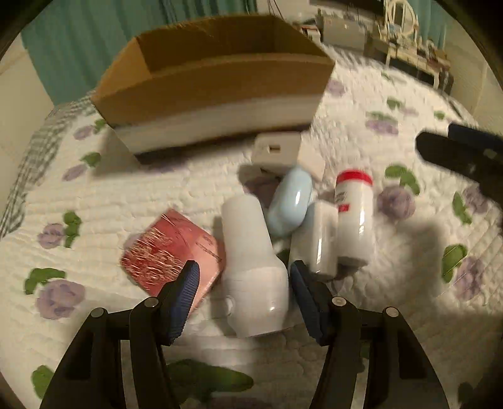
<question>Using column numbers that increase to the right, is the column of the white charger the bigger number compared with the red cap located at (355, 176)?</question>
<answer>No</answer>
<question>Does nudging the red cap located at (355, 176) toward the right edge of the picture mean closing in on the white charger sideways?</question>
<answer>No</answer>
